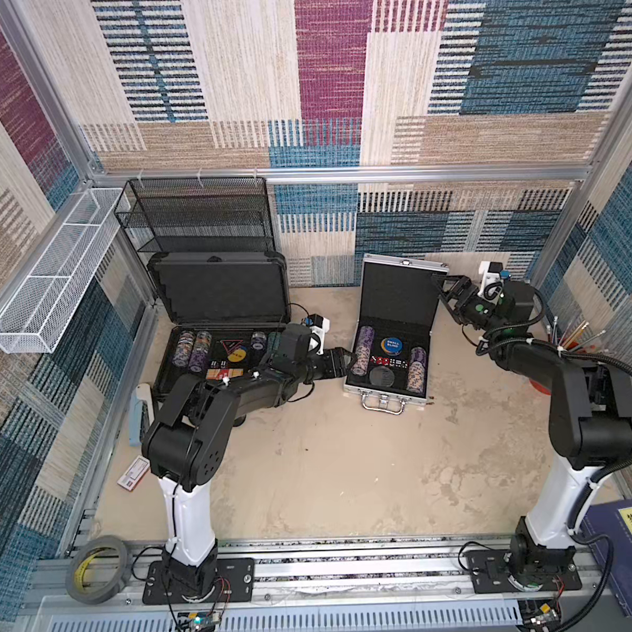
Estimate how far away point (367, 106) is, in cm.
85.6
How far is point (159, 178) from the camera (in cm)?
94.0
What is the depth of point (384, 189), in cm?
102.1
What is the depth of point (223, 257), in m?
0.93
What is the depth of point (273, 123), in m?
0.88
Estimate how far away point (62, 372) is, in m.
0.86
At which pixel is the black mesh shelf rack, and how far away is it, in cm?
(175, 214), 105.5 cm
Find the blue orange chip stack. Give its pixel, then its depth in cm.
(180, 358), 102.2 cm
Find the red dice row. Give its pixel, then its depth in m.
(375, 359), 1.041 m
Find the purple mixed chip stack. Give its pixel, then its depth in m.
(198, 358), 1.021 m
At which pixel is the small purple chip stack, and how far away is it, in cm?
(258, 341), 105.8 cm
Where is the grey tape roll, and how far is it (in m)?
(118, 544), 0.771 m
